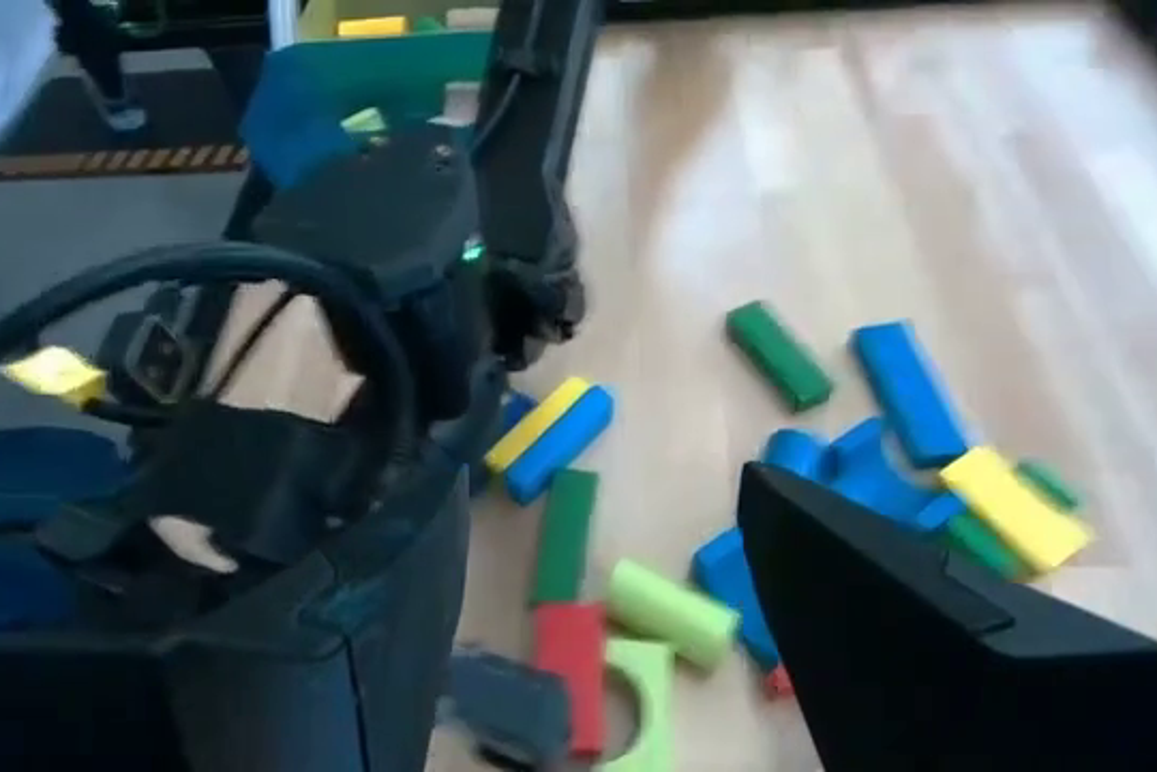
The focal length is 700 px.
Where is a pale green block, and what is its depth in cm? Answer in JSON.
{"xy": [654, 603], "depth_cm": 32.0}
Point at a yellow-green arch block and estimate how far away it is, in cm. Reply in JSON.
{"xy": [639, 657], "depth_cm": 30.5}
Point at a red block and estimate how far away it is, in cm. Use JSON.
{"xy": [568, 622], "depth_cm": 31.6}
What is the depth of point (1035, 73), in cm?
57.9
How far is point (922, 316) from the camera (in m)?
0.438
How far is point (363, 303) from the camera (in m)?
0.203
